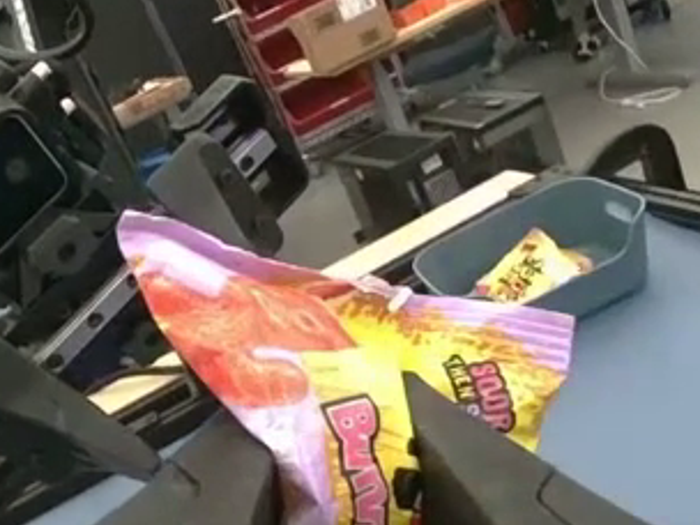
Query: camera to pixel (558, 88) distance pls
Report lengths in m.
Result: Its depth is about 4.03 m.
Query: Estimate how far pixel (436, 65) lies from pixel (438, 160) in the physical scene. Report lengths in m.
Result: Looks like 1.56 m.
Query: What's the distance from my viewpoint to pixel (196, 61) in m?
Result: Around 4.13 m.
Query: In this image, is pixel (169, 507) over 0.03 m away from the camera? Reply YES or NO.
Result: YES
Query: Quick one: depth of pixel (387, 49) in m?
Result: It's 2.91 m away.
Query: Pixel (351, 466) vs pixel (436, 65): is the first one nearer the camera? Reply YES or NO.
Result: YES
